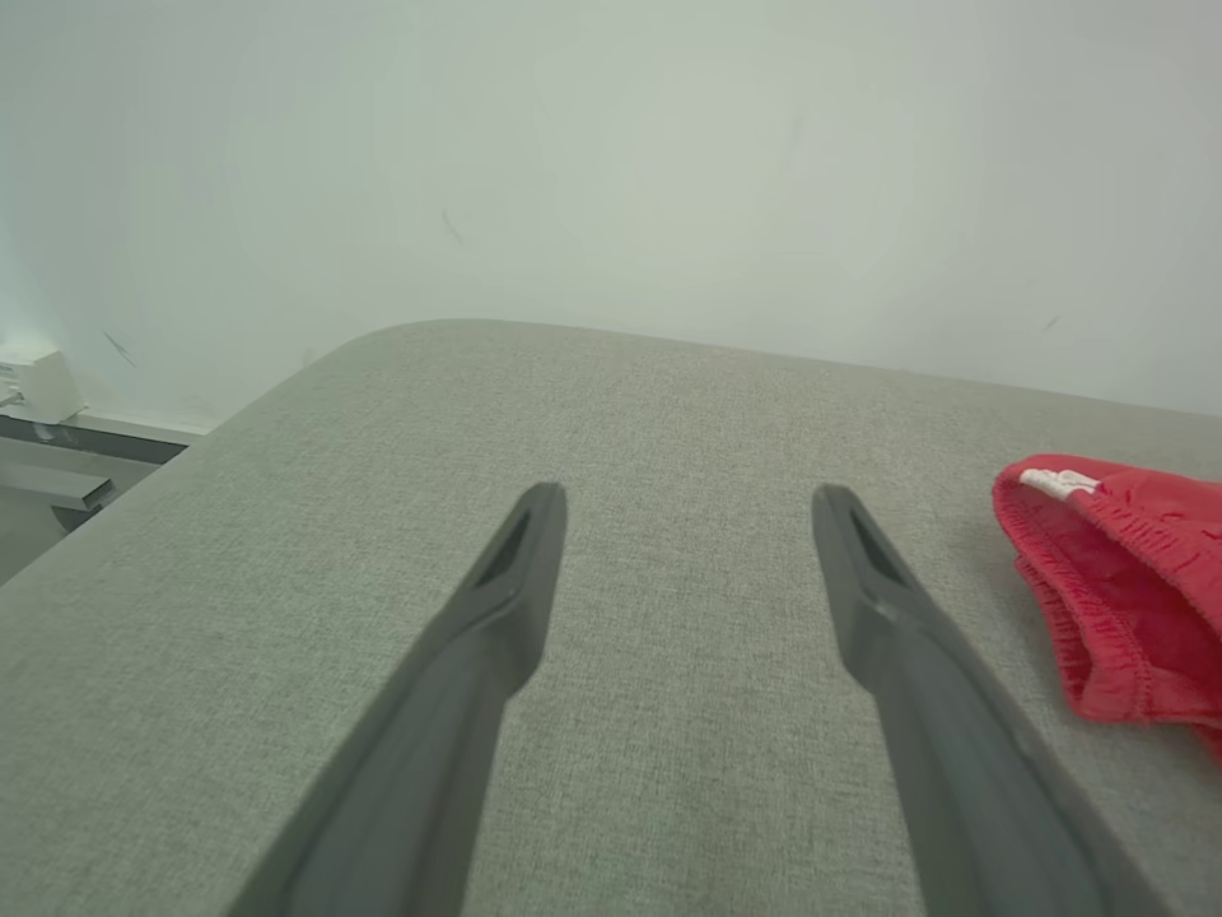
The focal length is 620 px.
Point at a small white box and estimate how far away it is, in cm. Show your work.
Location: (29, 377)
Edges: (13, 340), (48, 422)
Size in the image = √((48 − 13)² + (422 − 340)²) = 89 px
Actual size ≈ 11.5 cm
Distance = focal length × actual size ÷ size in the image = 620 × 11.5 ÷ 89 = 80.1 cm
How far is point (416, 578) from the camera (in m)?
0.24
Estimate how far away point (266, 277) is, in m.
0.65
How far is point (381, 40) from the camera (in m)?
0.51
